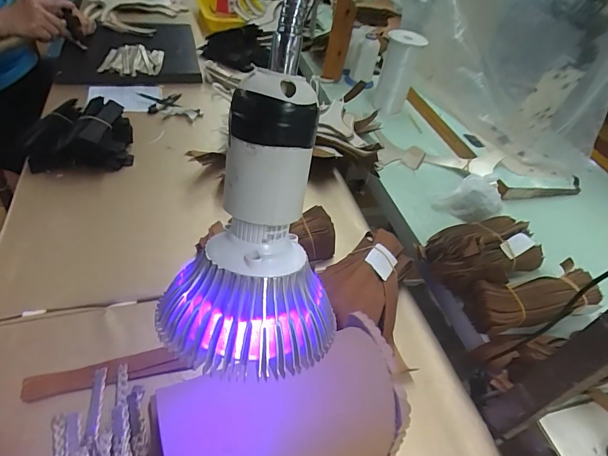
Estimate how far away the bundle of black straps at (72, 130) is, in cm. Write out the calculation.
Opposite edges: (24, 141), (132, 141)
True size ≈ 19.0 cm
Size in the image = 132 − 24 = 108 px
Focal length ≈ 390 px
Distance = focal length × true size ÷ size in the image = 390 × 19.0 ÷ 108 = 68.6 cm
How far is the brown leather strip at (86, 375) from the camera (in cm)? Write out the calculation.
Opposite edges: (21, 390), (178, 358)
True size ≈ 16.8 cm
Size in the image = √((178 − 21)² + (390 − 358)²) = 160 px
Distance = focal length × true size ÷ size in the image = 390 × 16.8 ÷ 160 = 41.0 cm
